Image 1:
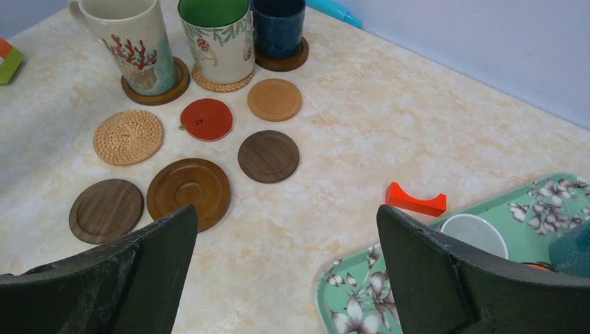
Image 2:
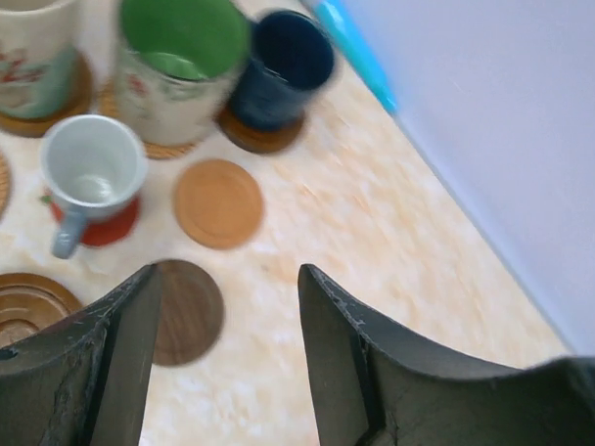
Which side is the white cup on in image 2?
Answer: Left.
